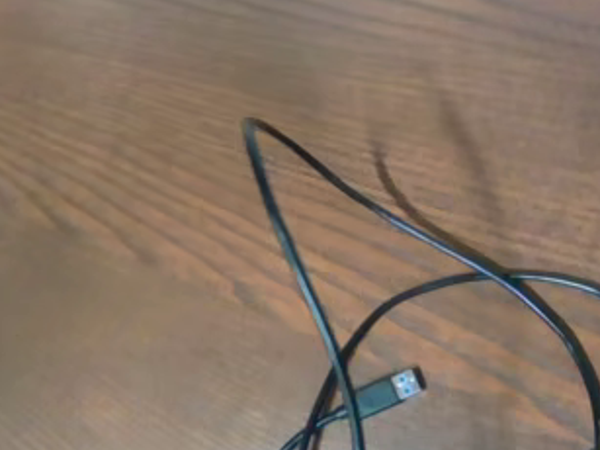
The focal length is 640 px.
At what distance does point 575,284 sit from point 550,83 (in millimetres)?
114

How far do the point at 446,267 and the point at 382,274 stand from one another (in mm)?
35

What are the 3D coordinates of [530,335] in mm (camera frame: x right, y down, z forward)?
(111, 54, 314)

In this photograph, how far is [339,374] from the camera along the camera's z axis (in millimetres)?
341

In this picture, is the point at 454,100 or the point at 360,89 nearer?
the point at 454,100

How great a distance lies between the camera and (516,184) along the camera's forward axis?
34.2 cm

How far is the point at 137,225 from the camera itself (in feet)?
1.42

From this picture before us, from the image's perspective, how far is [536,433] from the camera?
297mm

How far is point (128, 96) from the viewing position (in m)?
0.48

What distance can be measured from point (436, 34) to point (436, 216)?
0.12 meters

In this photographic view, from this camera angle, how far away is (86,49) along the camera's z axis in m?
0.52

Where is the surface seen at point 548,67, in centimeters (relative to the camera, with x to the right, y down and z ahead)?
(13.5, -8.6, 35.9)

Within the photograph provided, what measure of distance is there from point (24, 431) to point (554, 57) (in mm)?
402

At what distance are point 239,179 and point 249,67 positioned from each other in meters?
0.09

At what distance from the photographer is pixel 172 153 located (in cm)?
44.4

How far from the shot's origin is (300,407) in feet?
1.13

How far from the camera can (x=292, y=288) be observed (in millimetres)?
371

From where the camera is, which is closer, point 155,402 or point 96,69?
point 155,402

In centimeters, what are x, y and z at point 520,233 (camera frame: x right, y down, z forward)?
(11.3, 0.5, 33.3)

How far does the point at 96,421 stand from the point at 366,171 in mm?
230

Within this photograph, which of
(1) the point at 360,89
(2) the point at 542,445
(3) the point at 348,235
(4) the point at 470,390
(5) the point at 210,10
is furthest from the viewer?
(5) the point at 210,10

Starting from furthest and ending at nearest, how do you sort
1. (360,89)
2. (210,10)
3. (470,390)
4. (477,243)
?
(210,10)
(360,89)
(477,243)
(470,390)

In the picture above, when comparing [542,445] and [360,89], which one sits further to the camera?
[360,89]
